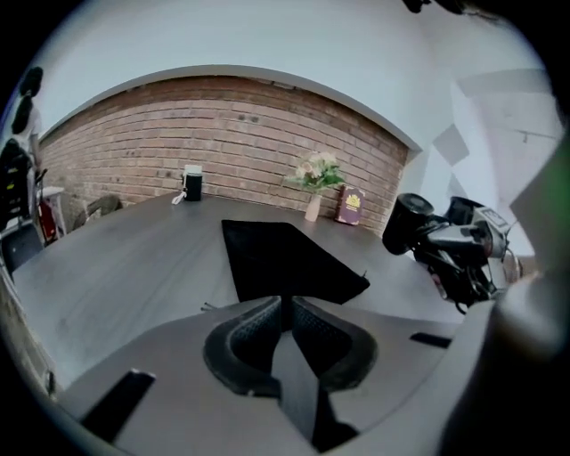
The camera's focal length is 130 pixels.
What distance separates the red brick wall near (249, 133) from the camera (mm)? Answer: 611 millimeters
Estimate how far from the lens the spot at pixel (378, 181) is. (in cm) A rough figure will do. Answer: 80 centimeters
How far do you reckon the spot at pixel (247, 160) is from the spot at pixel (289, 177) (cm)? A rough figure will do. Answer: 29 centimeters
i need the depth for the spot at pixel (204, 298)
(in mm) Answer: 159 millimeters
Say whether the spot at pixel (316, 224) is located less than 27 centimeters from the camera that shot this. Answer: No
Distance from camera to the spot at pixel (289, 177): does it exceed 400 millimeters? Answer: Yes
